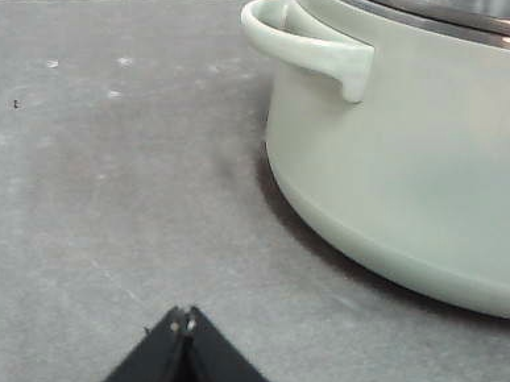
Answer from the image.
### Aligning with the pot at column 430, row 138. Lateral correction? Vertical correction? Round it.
10 cm right and 1 cm up

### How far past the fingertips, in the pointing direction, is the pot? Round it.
11 cm

